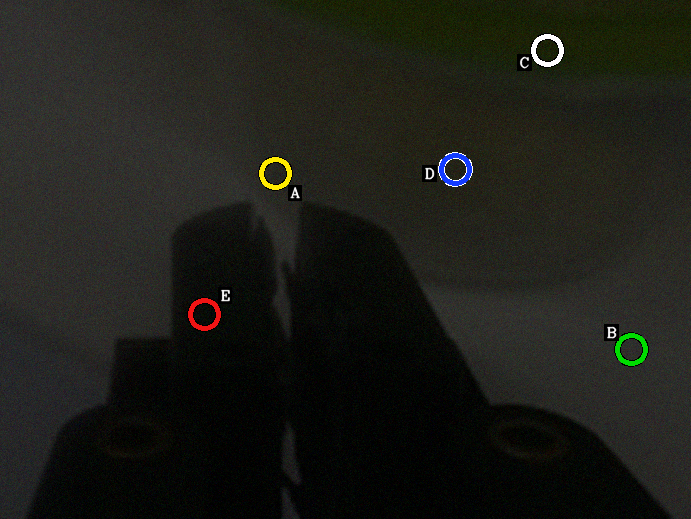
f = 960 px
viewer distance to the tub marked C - 96 millimeters
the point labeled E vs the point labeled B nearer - the point labeled E
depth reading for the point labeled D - 164 millimeters
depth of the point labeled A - 163 millimeters
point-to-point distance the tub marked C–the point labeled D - 69 millimeters
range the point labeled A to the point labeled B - 62 millimeters
